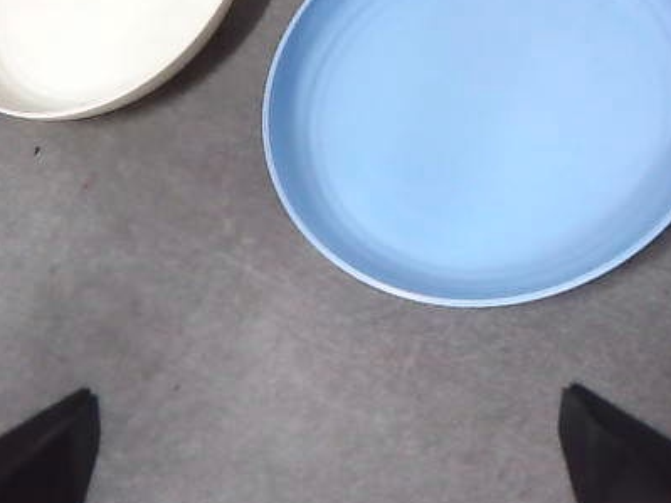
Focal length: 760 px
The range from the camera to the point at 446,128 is 13.8 inches.
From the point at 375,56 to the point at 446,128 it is 2.1 inches.
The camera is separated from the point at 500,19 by 14.1 inches.
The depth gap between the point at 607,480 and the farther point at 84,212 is 11.7 inches.
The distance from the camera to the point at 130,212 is 15.5 inches.
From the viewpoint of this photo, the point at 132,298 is 14.8 inches away.
